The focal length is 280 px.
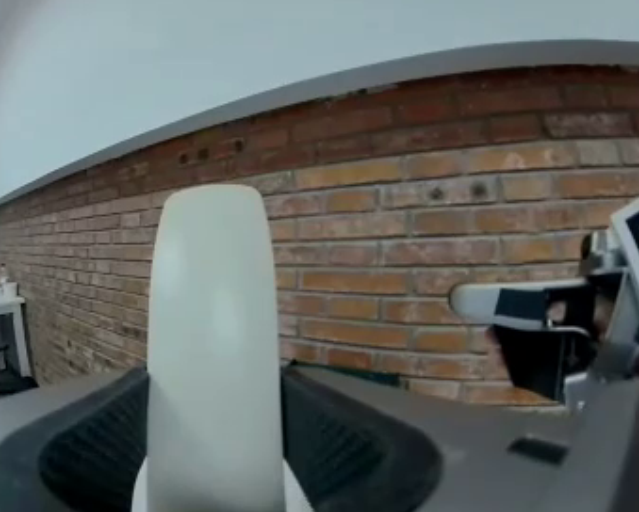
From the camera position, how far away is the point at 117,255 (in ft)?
2.824

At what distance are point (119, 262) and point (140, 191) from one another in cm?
29.0

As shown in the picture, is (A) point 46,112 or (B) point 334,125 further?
(A) point 46,112

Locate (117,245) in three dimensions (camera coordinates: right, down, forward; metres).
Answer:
(-0.724, -0.027, 0.857)

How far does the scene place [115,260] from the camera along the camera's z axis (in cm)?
86.7

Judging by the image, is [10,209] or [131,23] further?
[10,209]

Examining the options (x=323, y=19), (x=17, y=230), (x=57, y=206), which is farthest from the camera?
(x=17, y=230)

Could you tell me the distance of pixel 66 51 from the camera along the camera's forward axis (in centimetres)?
69.5

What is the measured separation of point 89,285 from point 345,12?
128.4cm

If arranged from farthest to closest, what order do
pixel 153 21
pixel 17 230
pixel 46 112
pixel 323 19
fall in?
pixel 17 230 > pixel 46 112 > pixel 153 21 > pixel 323 19

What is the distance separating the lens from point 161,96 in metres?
0.584

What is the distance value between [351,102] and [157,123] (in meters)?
0.485

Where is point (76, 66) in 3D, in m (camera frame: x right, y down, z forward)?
(-0.882, -0.754, 0.680)

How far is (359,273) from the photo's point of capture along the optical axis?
2.145 feet

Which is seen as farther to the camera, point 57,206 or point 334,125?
point 57,206

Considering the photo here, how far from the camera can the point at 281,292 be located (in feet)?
2.308

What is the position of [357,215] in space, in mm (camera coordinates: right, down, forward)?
(84, -87, 644)

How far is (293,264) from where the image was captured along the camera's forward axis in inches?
27.20

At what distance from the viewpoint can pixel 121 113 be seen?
629 millimetres

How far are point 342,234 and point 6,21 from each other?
3.266m

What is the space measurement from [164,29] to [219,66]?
10.81 inches

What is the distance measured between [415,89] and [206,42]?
49.5 cm

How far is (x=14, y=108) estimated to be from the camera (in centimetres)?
87.2
